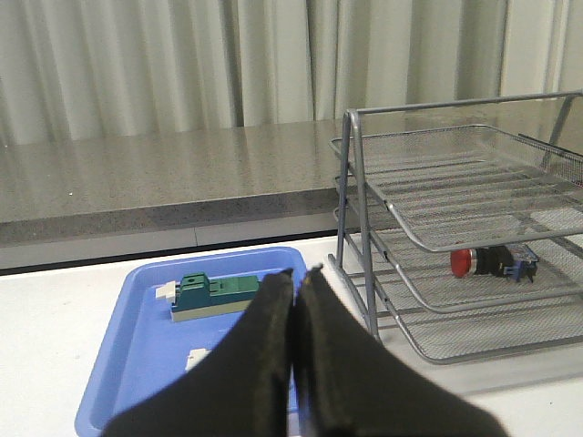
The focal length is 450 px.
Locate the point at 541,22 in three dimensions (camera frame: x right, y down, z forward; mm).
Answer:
(714, -505, 1289)

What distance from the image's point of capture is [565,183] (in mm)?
565

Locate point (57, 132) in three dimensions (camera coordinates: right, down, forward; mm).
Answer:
(-660, -186, 1269)

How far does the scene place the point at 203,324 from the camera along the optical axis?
0.583m

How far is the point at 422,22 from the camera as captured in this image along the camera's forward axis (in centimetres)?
131.0

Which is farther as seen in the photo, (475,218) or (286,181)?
(286,181)

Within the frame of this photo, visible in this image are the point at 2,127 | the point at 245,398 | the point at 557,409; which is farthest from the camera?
the point at 2,127

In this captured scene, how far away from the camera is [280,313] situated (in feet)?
0.321

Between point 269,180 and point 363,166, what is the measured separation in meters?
0.357

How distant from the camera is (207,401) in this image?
0.211 ft

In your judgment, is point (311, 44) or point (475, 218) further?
point (311, 44)

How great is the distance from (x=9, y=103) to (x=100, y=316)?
853 mm

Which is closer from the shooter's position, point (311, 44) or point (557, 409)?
point (557, 409)

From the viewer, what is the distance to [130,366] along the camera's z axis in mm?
517

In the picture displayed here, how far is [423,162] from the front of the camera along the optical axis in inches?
26.83

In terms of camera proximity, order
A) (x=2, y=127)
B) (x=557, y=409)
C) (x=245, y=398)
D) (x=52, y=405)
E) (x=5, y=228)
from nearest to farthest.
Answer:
(x=245, y=398) → (x=557, y=409) → (x=52, y=405) → (x=5, y=228) → (x=2, y=127)

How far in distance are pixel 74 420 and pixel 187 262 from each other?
10.60 inches

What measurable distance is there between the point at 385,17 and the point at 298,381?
4.372 feet

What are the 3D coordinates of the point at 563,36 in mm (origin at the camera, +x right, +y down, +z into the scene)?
(791, -471, 1312)

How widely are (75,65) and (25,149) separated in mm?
259

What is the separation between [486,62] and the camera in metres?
1.347

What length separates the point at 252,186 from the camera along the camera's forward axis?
31.70 inches

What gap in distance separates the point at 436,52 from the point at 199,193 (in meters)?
0.919
